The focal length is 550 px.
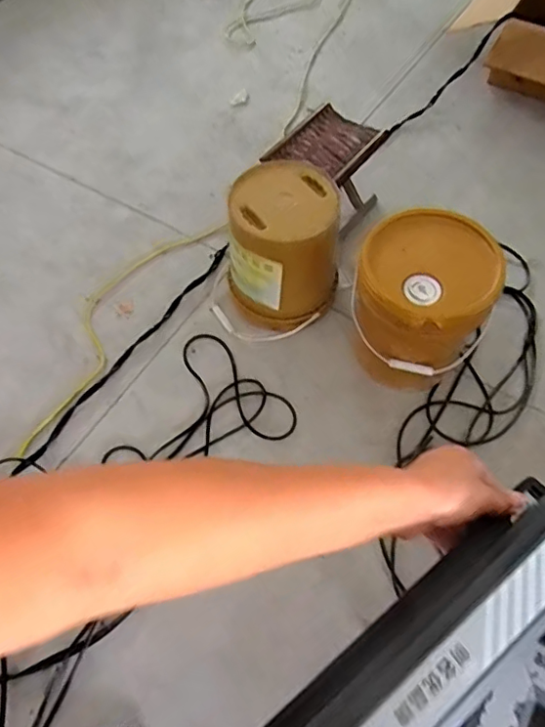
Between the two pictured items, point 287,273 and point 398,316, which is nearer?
point 398,316

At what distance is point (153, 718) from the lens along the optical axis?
1.115m

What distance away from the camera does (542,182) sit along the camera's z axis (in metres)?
1.990

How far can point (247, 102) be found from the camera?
6.398 feet

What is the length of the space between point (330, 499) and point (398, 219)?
995 millimetres

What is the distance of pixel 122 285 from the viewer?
1619 millimetres

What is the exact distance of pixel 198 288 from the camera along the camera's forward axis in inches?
63.61

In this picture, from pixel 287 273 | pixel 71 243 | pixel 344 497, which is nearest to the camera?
pixel 344 497

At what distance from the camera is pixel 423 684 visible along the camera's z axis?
1.097ft

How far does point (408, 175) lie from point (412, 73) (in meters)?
0.442

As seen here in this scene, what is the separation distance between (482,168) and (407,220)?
1.044 metres

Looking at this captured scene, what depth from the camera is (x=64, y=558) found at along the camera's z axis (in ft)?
0.833

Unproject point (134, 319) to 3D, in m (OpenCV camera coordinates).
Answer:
(-0.390, -0.126, 1.555)

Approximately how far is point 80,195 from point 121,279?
0.385 m

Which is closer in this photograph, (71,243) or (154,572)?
(154,572)

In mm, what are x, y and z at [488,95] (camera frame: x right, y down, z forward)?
(771, -955, 1961)

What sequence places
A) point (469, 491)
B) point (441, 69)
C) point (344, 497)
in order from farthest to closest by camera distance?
1. point (441, 69)
2. point (469, 491)
3. point (344, 497)

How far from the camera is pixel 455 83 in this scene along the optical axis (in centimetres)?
195.0

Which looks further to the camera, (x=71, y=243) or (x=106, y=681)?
(x=71, y=243)

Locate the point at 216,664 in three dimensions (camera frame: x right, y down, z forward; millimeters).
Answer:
(-118, 632, 1155)

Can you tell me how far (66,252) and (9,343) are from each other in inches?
12.94

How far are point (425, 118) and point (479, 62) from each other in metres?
0.249

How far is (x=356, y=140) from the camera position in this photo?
1578 millimetres
